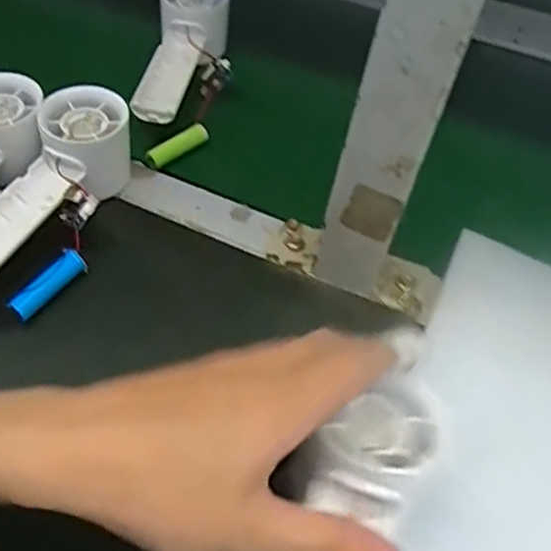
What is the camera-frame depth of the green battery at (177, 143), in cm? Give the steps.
Opposite edges: (147, 163), (206, 129)
True span parallel to the image plane ~ 5.0 cm
Span in pixels = sqrt((206 - 147)**2 + (163 - 129)**2) = 68 px
Focal length ~ 650 px
Depth = focal length * true span / span in pixels = 650 * 5.0 / 68 = 47.8 cm
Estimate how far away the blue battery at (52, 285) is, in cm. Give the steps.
Opposite edges: (16, 314), (80, 256)
True span parallel to the image plane ~ 5.1 cm
Span in pixels = sqrt((80 - 16)**2 + (314 - 256)**2) = 86 px
Depth = focal length * true span / span in pixels = 650 * 5.1 / 86 = 38.5 cm
